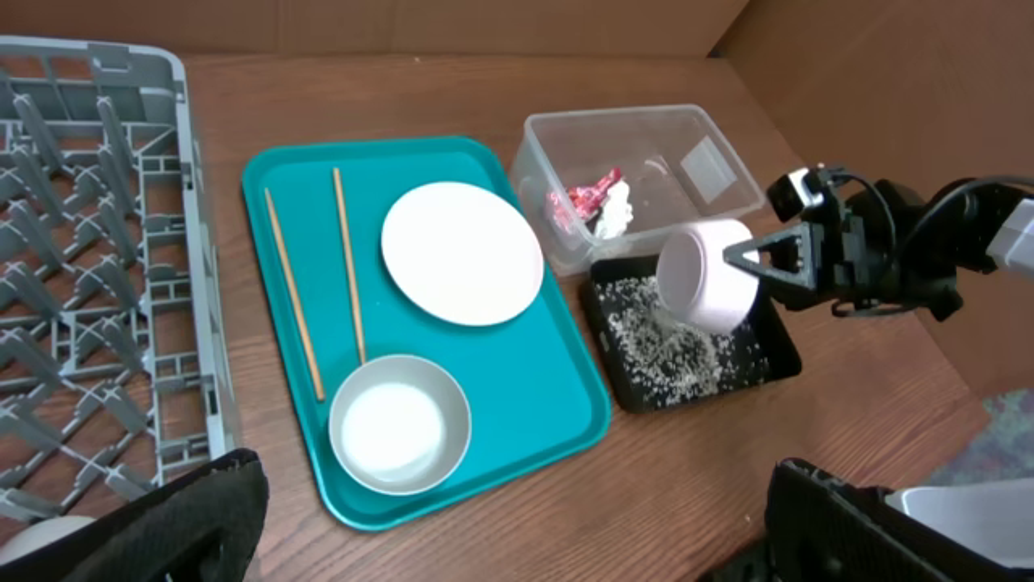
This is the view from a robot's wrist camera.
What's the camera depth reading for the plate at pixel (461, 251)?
0.599 metres
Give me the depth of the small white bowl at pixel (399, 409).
0.489 metres
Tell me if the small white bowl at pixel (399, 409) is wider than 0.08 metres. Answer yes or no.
yes
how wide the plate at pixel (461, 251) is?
0.184 metres
